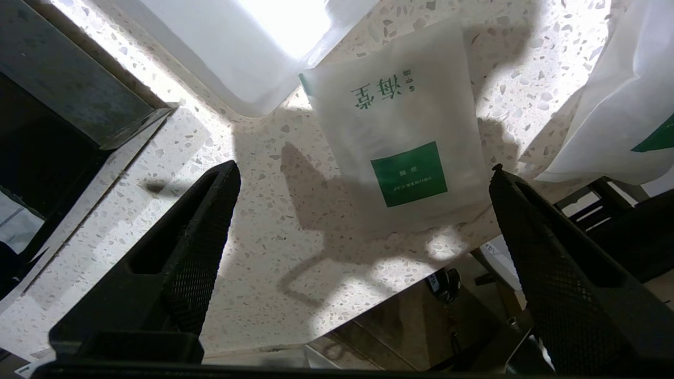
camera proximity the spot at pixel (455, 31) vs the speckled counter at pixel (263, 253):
spot at pixel (455, 31)
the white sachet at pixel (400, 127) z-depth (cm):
14.4
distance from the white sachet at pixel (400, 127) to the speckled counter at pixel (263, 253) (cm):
11.7
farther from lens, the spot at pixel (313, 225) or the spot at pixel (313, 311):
spot at pixel (313, 311)
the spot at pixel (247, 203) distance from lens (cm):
19.1
